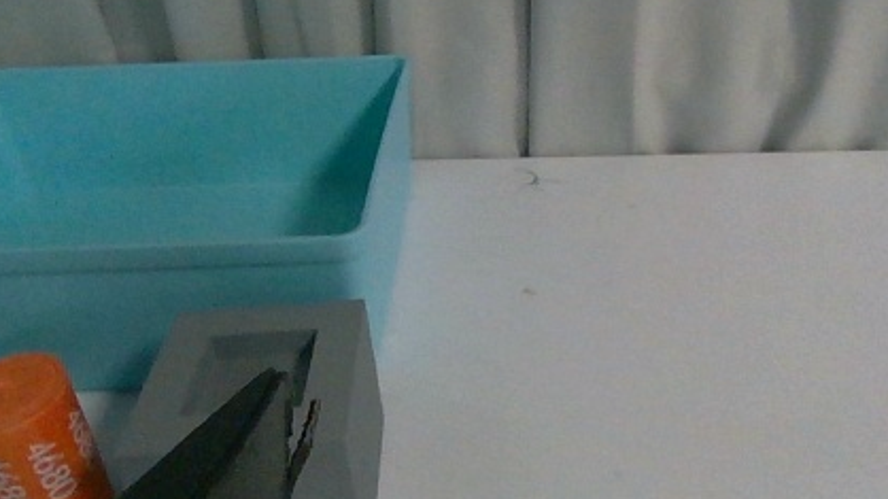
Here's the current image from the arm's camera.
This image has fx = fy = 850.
* **Wrist-cam up/down from the gripper's centerline toward the orange cylinder at <13, 415>:** Down.
* **the orange cylinder at <13, 415> ahead of fingertips along the approach axis:** 17.5 centimeters.
* **lateral correction for the orange cylinder at <13, 415>:** Left.
